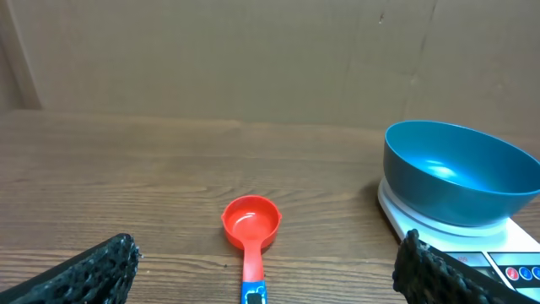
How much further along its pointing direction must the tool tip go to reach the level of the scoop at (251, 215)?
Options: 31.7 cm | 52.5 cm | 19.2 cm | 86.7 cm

19.2 cm

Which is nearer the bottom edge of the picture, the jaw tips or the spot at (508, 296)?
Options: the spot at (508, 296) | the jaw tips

the spot at (508, 296)

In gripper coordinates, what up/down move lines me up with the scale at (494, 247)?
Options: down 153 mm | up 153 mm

down 153 mm

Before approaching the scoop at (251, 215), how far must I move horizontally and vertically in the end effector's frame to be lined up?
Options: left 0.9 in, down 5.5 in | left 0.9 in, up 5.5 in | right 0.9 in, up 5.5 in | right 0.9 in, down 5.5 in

left 0.9 in, down 5.5 in

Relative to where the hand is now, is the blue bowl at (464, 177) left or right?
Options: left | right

right

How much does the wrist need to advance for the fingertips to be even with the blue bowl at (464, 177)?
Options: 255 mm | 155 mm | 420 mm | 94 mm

255 mm

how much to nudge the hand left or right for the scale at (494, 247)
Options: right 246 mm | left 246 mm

right 246 mm

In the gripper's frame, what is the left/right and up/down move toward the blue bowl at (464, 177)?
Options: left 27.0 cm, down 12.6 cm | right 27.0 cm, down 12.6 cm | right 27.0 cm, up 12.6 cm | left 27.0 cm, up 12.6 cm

right 27.0 cm, down 12.6 cm

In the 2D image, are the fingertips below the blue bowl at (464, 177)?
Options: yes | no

yes

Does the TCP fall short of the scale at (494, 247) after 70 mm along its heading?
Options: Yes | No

Yes

